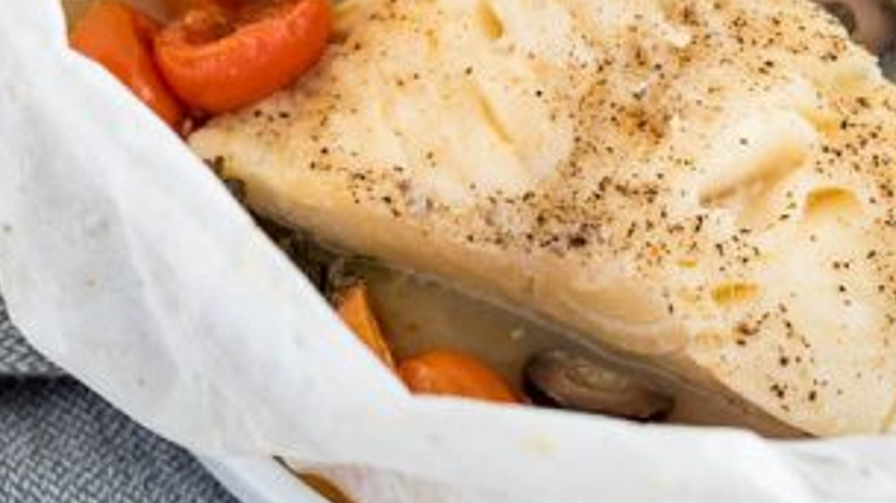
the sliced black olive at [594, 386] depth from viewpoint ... 552 mm
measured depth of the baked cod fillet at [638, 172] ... 540 mm
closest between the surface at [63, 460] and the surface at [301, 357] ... the surface at [301, 357]
